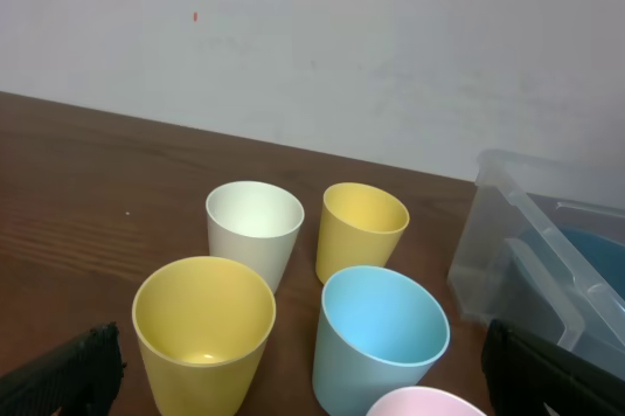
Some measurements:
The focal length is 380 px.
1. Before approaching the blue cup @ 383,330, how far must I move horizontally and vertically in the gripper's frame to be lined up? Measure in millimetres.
The sideways and vertical offset from the gripper's axis to the blue cup @ 383,330 is 64 millimetres to the right and 127 millimetres down.
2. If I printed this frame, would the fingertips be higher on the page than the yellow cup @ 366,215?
No.
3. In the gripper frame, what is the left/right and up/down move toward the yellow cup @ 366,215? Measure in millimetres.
Aligning the claw with the yellow cup @ 366,215 in the tool frame takes 68 millimetres to the right and 93 millimetres down.
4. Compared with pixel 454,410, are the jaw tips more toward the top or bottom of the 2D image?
The jaw tips are closer to the top edge than pixel 454,410.
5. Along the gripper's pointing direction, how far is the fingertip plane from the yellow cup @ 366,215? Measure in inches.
Ignoring sideways offset, the yellow cup @ 366,215 is ahead of the fingertips along the approach axis by 9.7 inches.
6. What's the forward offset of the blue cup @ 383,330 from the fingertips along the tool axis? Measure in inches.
The fingertips would come level with the blue cup @ 383,330 after a forward move of 5.3 inches.
